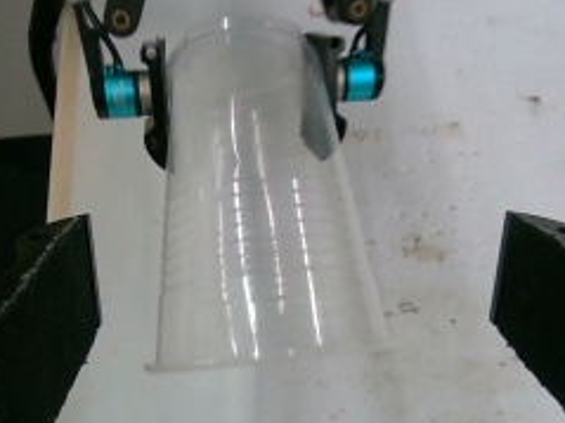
Seen from the camera, the point at (450, 372) lies at a depth of 23.4 centimetres.
The range from the camera to the point at (360, 53) is 17.3 centimetres.
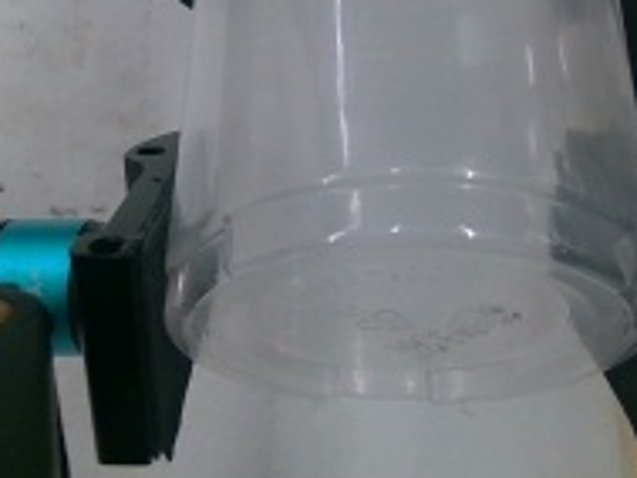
Seen from the camera, the point at (254, 452) lies at a depth of 20.8 centimetres.
The range from the camera to the point at (85, 163) is 22.1 centimetres.
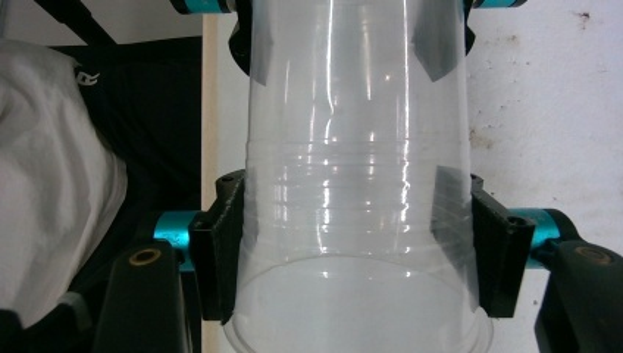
Seen from the camera, the point at (224, 147) lies at a depth of 22.5 centimetres.
The range from the camera to the point at (112, 53) is 46.3 centimetres.
